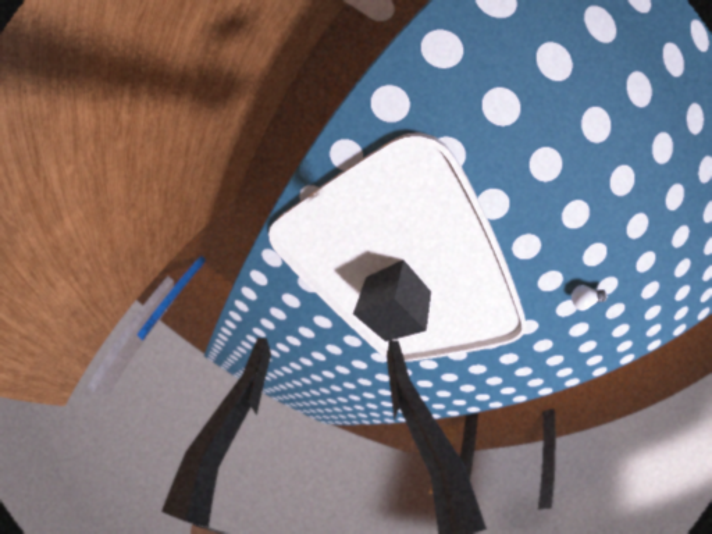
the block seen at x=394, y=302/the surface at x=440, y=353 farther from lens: the surface at x=440, y=353
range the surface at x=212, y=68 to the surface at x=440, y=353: 27.2 inches
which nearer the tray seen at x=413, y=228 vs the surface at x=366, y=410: the tray seen at x=413, y=228
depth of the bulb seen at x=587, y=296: 7.6 inches
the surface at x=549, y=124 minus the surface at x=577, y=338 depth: -5.0 inches
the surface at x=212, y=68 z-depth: 15.5 inches
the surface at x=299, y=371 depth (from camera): 22.6 inches
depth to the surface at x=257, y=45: 17.8 inches
